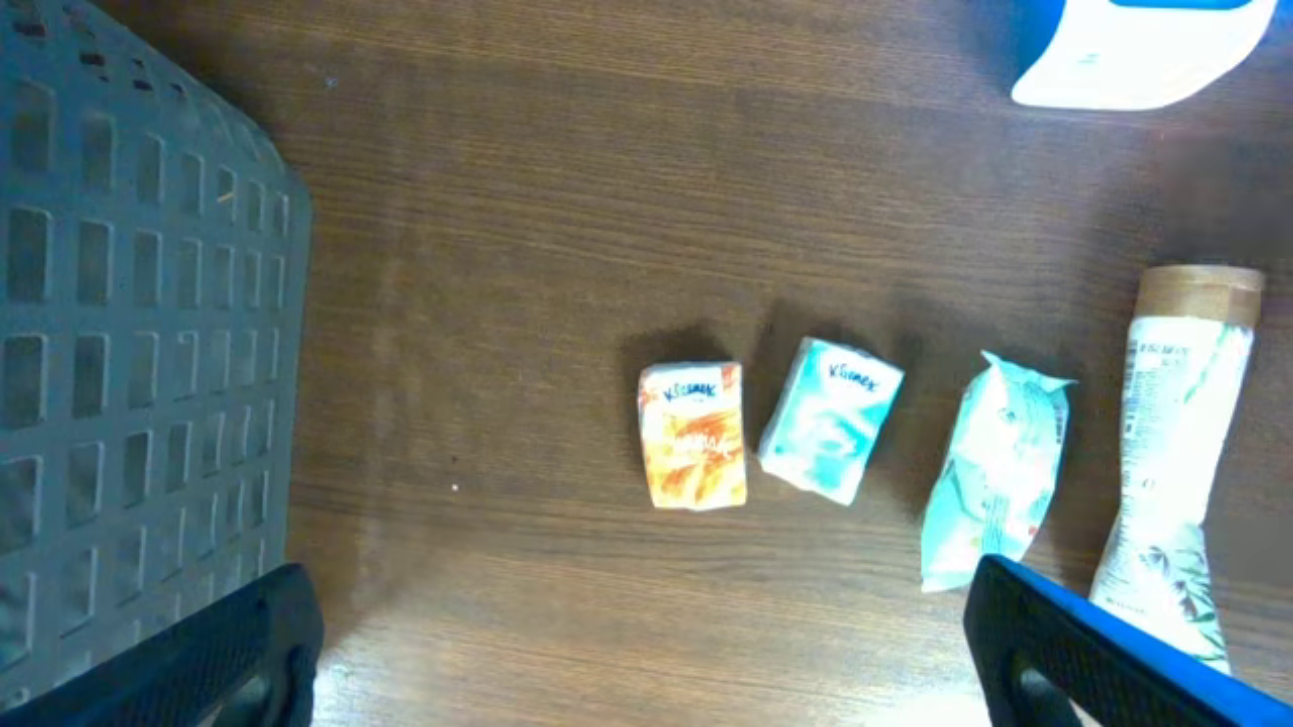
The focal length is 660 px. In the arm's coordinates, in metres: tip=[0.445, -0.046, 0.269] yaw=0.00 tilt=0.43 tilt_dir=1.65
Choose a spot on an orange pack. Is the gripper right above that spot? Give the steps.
Orange pack: pixel (689, 392)
Where the gripper would land: (665, 418)
Error right in the picture ≈ 0.012 m
Error up in the picture ≈ 0.014 m
Picture right, in the arm's axes = (cos(yaw), sin(yaw)) = (cos(0.00), sin(0.00)) = (1.000, 0.000)
Picture up, in the arm's axes = (-sin(yaw), cos(yaw)) = (0.000, 1.000)
Move = error right * picture right + error up * picture up = 0.012 * (1.000, 0.000) + 0.014 * (0.000, 1.000) = (0.012, 0.014) m
Goal = tip + move = (0.445, -0.046) + (0.012, 0.014) = (0.457, -0.032) m
Distance to move = sqrt(0.012^2 + 0.014^2) = 0.018 m
Lined up (within 0.02 m)? 0.018 < 0.02, so yes
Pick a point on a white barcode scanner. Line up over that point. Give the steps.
White barcode scanner: pixel (1138, 51)
Where the gripper would land: (665, 418)
Error right in the picture ≈ 0.217 m
Error up in the picture ≈ 0.175 m
Picture right, in the arm's axes = (cos(yaw), sin(yaw)) = (cos(0.00), sin(0.00)) = (1.000, 0.000)
Picture up, in the arm's axes = (-sin(yaw), cos(yaw)) = (0.000, 1.000)
Move = error right * picture right + error up * picture up = 0.217 * (1.000, 0.000) + 0.175 * (0.000, 1.000) = (0.217, 0.175) m
Goal = tip + move = (0.445, -0.046) + (0.217, 0.175) = (0.662, 0.129) m
Distance to move = sqrt(0.217^2 + 0.175^2) = 0.279 m
Lined up already (within 0.02 m)? 0.279 >= 0.02, so no
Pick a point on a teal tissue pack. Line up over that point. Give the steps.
Teal tissue pack: pixel (841, 384)
Where the gripper would land: (665, 418)
Error right in the picture ≈ 0.090 m
Error up in the picture ≈ 0.019 m
Picture right, in the arm's axes = (cos(yaw), sin(yaw)) = (cos(0.00), sin(0.00)) = (1.000, 0.000)
Picture up, in the arm's axes = (-sin(yaw), cos(yaw)) = (0.000, 1.000)
Move = error right * picture right + error up * picture up = 0.090 * (1.000, 0.000) + 0.019 * (0.000, 1.000) = (0.090, 0.019) m
Goal = tip + move = (0.445, -0.046) + (0.090, 0.019) = (0.535, -0.027) m
Distance to move = sqrt(0.090^2 + 0.019^2) = 0.092 m
Lined up already (within 0.02 m)? 0.092 >= 0.02, so no
